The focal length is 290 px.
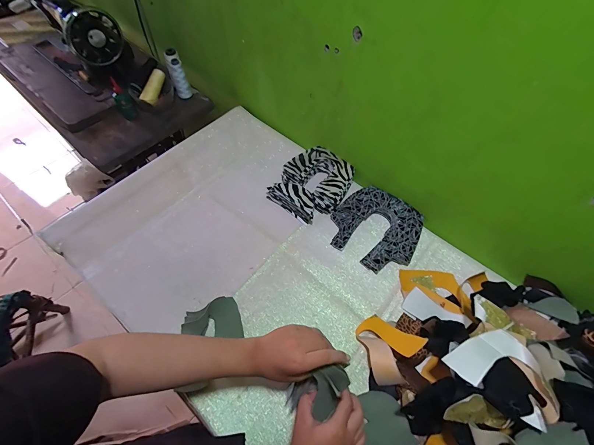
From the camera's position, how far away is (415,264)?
66.3cm

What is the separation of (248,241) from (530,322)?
1.942 ft

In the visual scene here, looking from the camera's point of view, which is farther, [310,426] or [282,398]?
[282,398]

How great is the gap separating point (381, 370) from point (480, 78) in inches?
19.79

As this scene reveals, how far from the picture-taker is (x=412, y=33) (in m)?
0.45

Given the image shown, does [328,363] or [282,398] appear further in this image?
[282,398]

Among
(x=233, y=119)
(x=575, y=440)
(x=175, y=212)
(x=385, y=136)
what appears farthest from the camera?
(x=233, y=119)

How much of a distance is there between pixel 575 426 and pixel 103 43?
1260 mm

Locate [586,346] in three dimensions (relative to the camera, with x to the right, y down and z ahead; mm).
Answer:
(485, 208, 488)

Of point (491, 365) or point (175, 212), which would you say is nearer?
point (491, 365)

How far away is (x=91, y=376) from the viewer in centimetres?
29.8

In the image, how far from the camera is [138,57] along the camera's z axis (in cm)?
101.0

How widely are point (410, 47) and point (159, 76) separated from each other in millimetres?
736

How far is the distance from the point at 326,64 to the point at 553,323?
657 millimetres

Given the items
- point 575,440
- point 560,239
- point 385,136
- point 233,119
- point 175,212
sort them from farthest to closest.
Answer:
point 233,119, point 175,212, point 385,136, point 560,239, point 575,440

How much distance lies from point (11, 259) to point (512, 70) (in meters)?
2.02

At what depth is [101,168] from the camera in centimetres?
82.7

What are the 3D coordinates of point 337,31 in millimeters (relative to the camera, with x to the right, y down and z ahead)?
(75, -353, 537)

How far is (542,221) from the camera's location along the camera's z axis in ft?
1.66

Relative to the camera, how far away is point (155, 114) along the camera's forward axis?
88.8 cm

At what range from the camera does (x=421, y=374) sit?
531 mm

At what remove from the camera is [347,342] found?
22.40 inches

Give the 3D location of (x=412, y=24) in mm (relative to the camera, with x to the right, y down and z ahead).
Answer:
(175, -301, 444)
